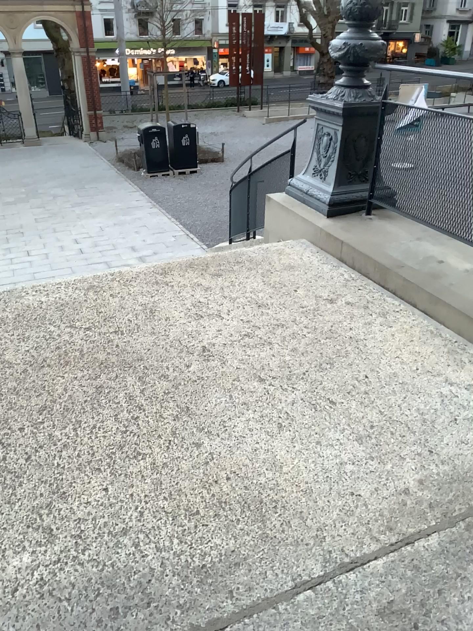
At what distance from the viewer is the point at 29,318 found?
9.45 feet

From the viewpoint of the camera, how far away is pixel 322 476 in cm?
185

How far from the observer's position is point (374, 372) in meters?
2.42

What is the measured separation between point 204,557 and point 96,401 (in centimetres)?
90

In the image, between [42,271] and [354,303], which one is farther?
[42,271]

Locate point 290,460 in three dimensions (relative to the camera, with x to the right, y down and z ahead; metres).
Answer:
(0.20, 0.56, 1.92)

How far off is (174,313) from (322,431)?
1.20 m

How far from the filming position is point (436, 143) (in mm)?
3146

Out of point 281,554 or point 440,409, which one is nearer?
point 281,554

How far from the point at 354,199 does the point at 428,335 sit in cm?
159

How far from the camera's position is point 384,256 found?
3.23 meters

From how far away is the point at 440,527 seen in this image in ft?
5.43

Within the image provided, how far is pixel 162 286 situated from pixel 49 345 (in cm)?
84

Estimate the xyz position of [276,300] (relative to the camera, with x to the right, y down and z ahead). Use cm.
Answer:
(24, -5, 306)

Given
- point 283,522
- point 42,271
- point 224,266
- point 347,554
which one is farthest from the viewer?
point 42,271

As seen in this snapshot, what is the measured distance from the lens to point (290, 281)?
3299 mm

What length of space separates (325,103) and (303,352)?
7.01ft

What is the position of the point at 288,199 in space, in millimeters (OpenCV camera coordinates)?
(423, -874, 4191)

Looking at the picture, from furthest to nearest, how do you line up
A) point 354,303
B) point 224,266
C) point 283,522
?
point 224,266, point 354,303, point 283,522

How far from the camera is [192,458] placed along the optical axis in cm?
193

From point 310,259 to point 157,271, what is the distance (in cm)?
105

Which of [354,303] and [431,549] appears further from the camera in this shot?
[354,303]

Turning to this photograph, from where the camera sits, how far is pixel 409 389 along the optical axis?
90.2 inches
